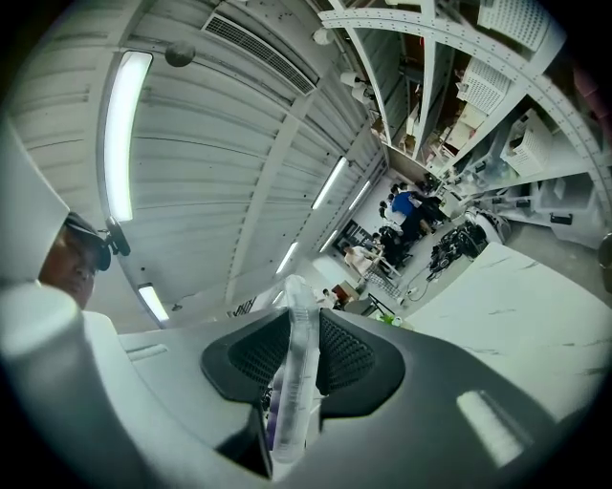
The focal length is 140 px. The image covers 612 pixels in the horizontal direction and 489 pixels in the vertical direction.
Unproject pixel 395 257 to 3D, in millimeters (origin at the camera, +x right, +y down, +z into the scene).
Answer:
(2663, 499, 3908)

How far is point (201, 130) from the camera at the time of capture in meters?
1.033

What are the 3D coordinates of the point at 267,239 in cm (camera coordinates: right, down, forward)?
(-93.5, -3.7, 337.1)

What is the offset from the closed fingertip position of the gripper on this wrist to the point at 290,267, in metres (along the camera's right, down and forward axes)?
(-0.600, 0.965, 5.213)

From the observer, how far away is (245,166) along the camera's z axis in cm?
172.5

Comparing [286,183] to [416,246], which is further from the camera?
[416,246]

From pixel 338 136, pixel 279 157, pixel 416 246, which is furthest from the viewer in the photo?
pixel 416 246

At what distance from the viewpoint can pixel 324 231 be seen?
5558mm

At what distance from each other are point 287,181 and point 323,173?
1062 mm

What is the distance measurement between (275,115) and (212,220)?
169.3 cm

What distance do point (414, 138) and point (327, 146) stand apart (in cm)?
167.6

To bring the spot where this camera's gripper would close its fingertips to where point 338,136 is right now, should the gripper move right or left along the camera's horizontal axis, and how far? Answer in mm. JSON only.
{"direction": "right", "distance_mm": 646}

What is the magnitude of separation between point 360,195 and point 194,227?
4.952m

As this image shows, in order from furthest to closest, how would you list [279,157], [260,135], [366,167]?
[366,167], [279,157], [260,135]

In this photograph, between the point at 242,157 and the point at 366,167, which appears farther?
the point at 366,167

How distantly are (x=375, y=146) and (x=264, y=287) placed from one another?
600.5 centimetres

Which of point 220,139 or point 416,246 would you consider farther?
point 416,246

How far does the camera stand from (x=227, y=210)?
6.590ft

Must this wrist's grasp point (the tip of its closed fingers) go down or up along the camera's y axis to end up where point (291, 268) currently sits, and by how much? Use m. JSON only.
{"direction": "down", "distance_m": 1.007}

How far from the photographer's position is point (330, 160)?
2953mm

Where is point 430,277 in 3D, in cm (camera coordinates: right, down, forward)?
(203.4, 60.2, 189.3)

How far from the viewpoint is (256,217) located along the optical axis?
2.278m

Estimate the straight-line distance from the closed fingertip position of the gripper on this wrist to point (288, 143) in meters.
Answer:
2.078

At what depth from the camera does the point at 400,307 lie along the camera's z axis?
212.8cm

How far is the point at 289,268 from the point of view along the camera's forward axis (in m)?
5.308

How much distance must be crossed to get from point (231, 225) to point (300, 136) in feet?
6.043

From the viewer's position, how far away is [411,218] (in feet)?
10.956
